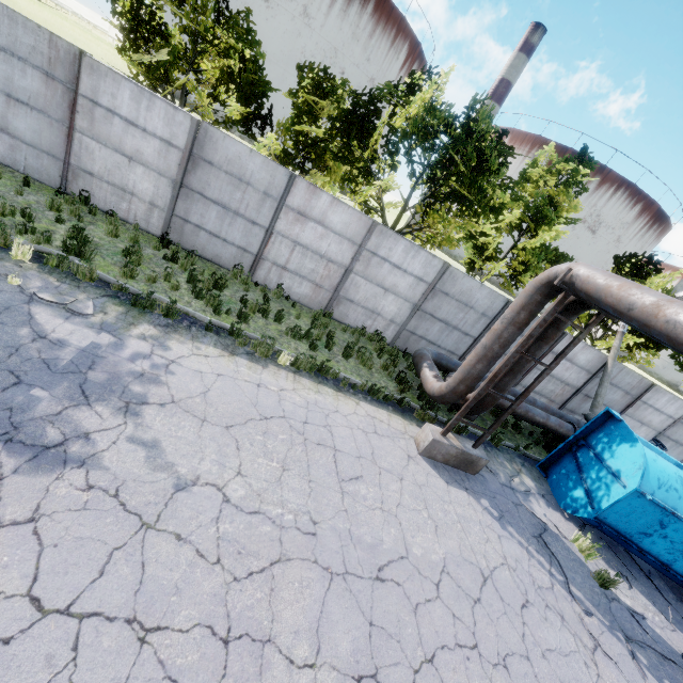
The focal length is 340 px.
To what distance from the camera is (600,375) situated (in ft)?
48.1

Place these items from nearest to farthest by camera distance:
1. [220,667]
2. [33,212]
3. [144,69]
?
[220,667] < [33,212] < [144,69]

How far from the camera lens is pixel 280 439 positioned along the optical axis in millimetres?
6418

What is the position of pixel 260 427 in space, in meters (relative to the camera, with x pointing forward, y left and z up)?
(6.42, 1.51, -1.61)

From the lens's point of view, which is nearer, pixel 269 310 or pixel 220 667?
pixel 220 667

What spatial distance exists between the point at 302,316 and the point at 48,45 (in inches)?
370

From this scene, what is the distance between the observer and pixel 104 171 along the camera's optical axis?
988cm

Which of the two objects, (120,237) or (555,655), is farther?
(120,237)

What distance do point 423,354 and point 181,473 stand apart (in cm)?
755

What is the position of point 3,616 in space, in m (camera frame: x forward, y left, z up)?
(3.02, 2.99, -2.43)

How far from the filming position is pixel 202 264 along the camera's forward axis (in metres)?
10.9

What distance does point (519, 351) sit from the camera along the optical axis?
7.29 m

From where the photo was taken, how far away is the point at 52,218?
344 inches

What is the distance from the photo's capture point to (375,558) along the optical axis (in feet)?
17.6

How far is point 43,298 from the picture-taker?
619 cm

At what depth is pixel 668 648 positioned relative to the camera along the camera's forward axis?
22.9 feet

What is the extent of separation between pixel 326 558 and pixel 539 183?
19574mm

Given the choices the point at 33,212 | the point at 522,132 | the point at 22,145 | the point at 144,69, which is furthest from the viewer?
the point at 522,132

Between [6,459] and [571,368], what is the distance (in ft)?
56.2

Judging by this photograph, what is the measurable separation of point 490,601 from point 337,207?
33.9 ft

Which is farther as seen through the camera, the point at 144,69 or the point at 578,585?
the point at 144,69

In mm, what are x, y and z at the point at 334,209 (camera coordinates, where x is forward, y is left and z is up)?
(10820, 220, 4176)

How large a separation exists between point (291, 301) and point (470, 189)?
8.29m
